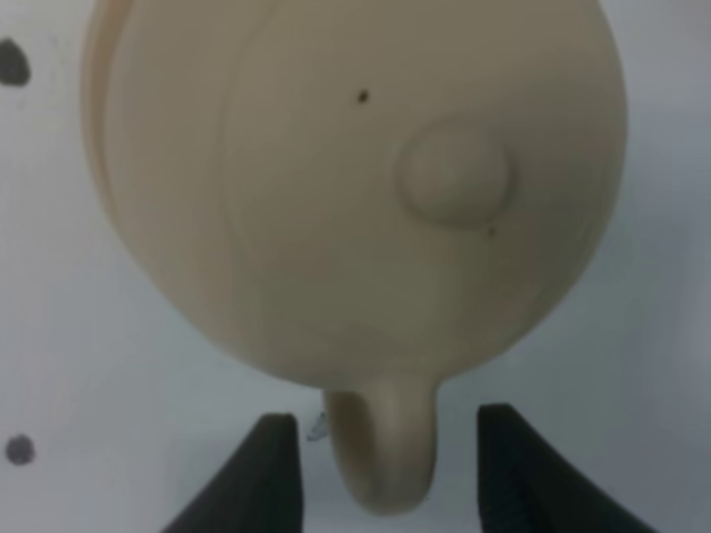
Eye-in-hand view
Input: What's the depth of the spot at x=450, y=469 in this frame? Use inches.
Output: That's 7.4 inches.
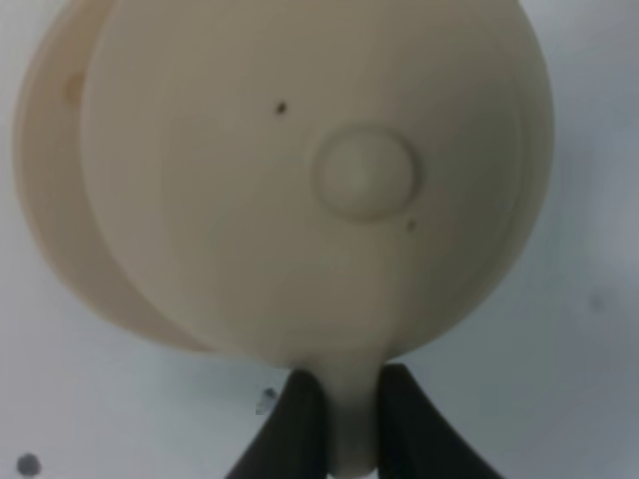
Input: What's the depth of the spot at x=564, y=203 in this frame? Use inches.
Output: That's 8.1 inches.
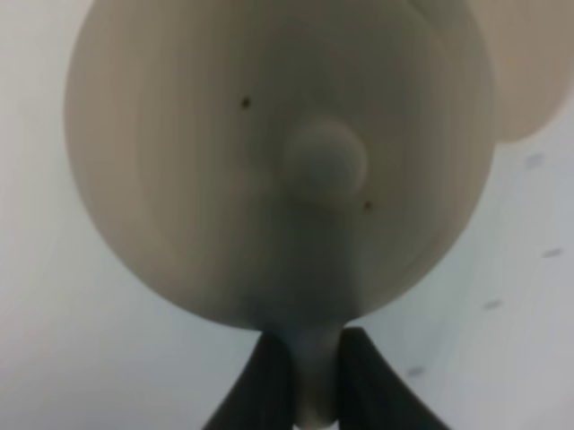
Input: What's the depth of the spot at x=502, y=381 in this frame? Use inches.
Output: That's 16.1 inches.
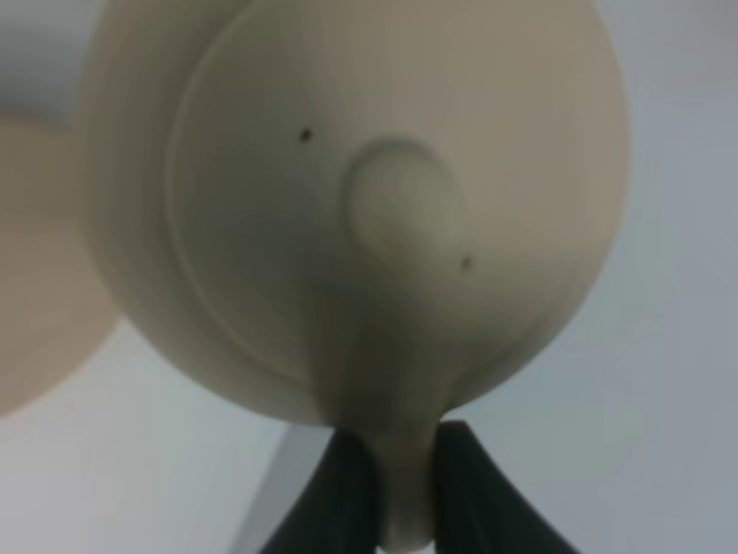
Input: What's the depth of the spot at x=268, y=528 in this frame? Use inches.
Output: That's 20.3 inches.
